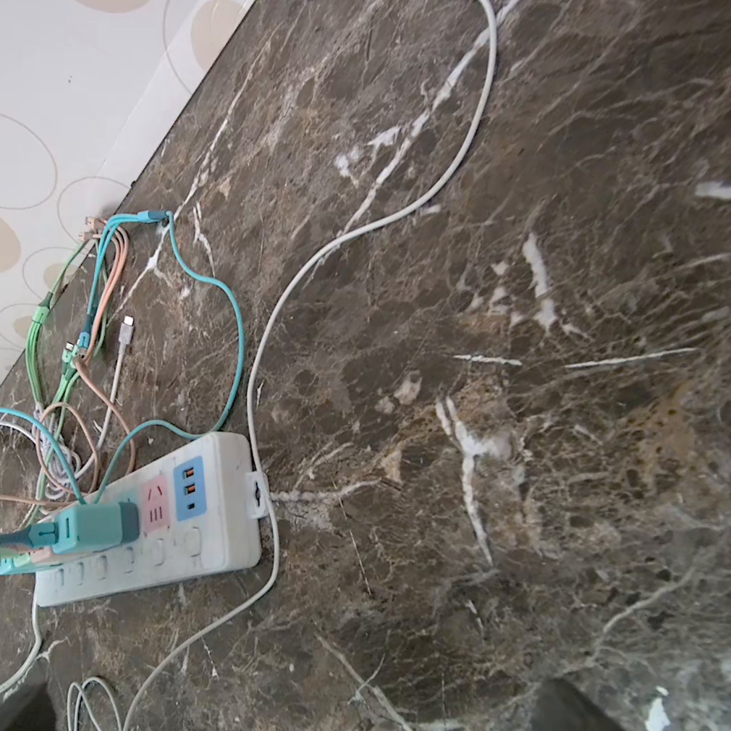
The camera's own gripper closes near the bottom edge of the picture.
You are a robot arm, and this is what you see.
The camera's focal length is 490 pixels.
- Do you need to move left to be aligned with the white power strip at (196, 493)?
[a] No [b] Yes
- [b] Yes
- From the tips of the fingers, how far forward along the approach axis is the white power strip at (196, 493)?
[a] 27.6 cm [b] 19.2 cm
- [b] 19.2 cm
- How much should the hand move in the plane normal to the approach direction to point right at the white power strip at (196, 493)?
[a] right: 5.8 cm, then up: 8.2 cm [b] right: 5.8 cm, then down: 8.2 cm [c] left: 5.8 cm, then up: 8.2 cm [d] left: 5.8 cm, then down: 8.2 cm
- [d] left: 5.8 cm, then down: 8.2 cm
